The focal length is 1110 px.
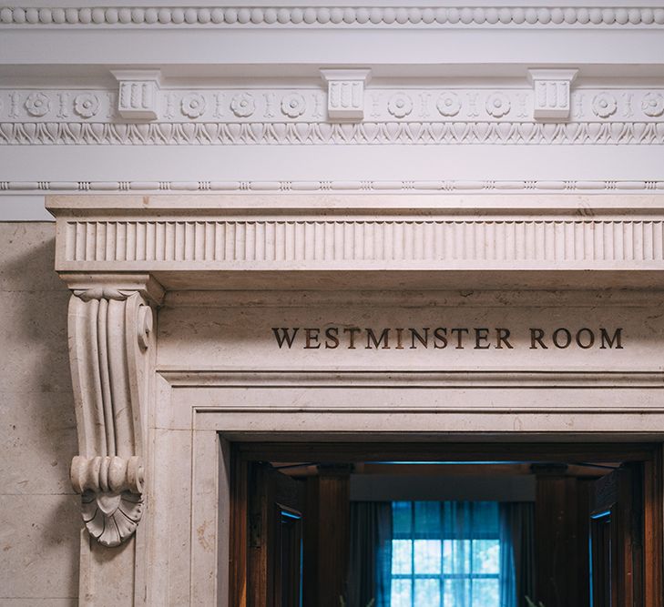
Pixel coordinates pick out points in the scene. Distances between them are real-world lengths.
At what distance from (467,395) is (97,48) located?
2.17m

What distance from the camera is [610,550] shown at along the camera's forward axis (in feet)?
17.7

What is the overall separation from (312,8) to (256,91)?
43cm

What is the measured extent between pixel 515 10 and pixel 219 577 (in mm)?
2723

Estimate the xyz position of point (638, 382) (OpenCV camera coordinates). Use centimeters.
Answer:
(128, 33, 460)

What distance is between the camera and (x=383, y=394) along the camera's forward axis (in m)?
4.64

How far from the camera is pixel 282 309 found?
15.4 ft

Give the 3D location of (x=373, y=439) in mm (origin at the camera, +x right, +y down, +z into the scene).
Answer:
(180, 583, 4746)

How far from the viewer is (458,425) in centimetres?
461

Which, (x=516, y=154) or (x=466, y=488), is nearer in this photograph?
(x=516, y=154)

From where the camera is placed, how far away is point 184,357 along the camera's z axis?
4.66m

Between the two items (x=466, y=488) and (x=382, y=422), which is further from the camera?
(x=466, y=488)

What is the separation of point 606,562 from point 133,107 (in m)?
3.25

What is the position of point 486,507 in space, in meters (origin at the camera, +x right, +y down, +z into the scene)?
(1.79, 2.36, 12.77)

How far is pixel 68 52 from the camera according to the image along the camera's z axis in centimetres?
477

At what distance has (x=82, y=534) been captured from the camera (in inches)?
174

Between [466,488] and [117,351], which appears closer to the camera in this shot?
[117,351]

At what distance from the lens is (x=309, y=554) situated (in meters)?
8.64

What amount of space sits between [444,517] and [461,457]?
26.6ft

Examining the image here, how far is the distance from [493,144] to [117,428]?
197cm

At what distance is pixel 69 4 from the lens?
189 inches
